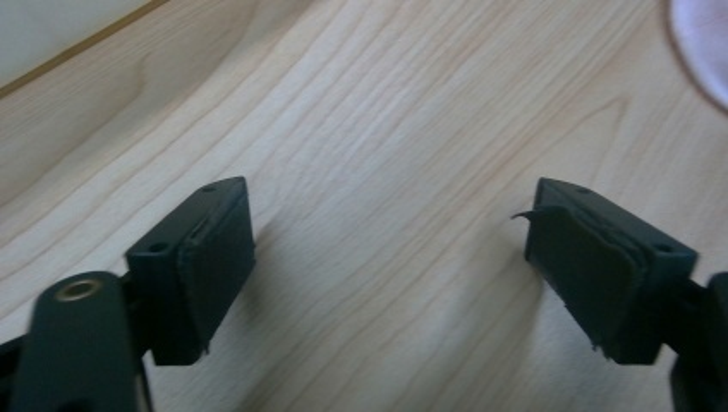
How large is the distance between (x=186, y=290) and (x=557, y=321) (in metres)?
0.088

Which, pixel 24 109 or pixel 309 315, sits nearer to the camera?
pixel 309 315

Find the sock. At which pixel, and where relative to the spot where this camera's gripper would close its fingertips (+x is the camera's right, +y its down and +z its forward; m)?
(706, 43), offset (0.115, -0.061, 0.024)

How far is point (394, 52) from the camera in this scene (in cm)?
13.2

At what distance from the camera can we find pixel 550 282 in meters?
0.088

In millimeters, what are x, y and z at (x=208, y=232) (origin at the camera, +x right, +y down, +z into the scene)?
(-29, 5, 69)

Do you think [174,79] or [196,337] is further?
[174,79]

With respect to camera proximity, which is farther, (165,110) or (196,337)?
(165,110)

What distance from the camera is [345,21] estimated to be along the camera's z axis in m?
0.137

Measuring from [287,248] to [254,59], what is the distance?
7.0cm

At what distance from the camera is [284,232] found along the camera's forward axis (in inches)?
4.10

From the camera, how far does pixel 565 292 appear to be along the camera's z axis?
0.077 metres

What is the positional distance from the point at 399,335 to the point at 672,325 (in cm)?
5.5

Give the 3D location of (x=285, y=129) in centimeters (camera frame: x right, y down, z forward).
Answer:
(-2.5, -2.4, 11.8)

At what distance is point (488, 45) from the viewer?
134 mm

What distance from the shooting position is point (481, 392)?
0.089 m

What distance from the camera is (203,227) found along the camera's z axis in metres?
0.069

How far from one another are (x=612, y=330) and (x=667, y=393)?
0.043m
